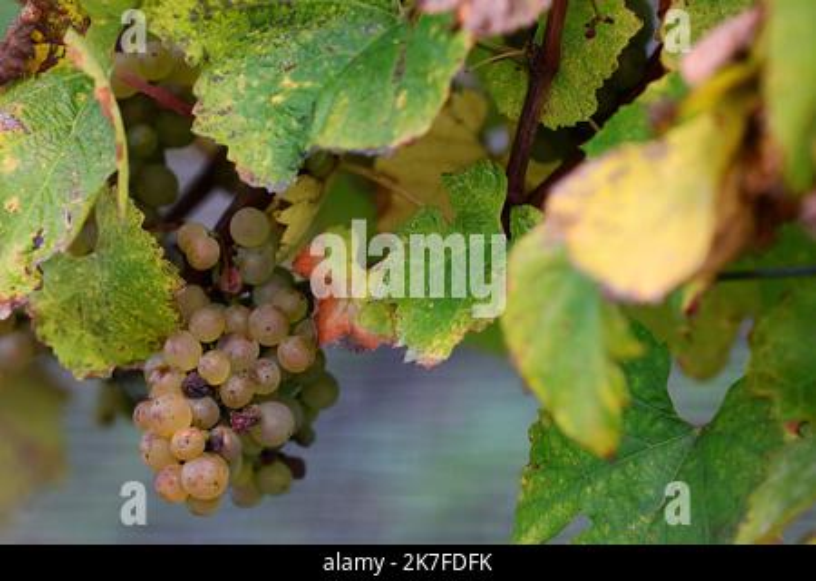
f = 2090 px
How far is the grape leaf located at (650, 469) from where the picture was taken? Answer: Roughly 73.1 cm.
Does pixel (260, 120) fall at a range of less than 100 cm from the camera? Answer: Yes.
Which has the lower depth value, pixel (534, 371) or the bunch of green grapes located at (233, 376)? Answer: Pixel (534, 371).
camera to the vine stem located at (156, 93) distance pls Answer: Roughly 79.3 cm.
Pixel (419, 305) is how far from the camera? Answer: Roughly 73.0 cm.
